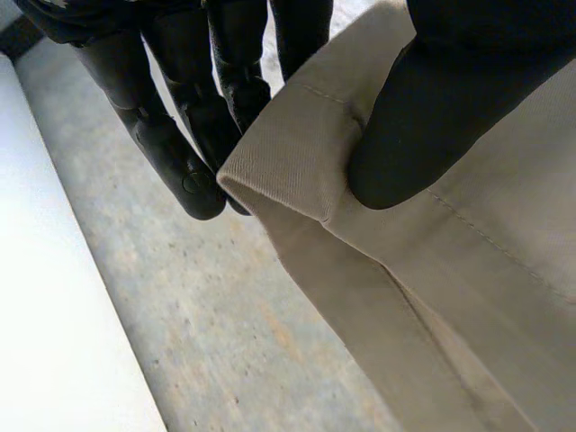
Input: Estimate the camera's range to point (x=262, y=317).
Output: Roughly 21.4 inches.
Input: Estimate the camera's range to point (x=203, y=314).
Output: Roughly 22.6 inches.
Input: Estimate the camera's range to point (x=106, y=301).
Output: Roughly 24.8 inches.
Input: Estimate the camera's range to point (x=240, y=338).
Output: Roughly 21.3 inches.
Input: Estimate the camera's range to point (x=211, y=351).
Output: Roughly 21.6 inches.
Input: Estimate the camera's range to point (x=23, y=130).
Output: Roughly 31.4 inches.
